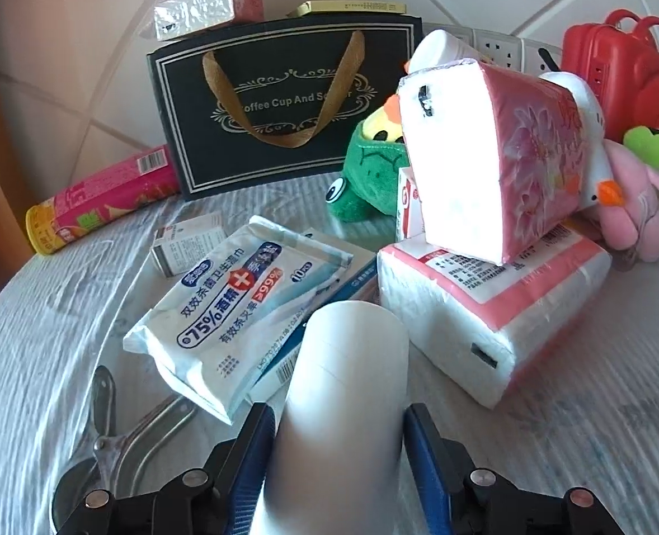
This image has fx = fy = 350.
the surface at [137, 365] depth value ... 185 millimeters
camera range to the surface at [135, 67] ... 369 millimeters
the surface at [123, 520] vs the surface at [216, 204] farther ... the surface at [216, 204]
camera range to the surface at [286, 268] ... 185 millimeters
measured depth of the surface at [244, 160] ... 352 millimeters
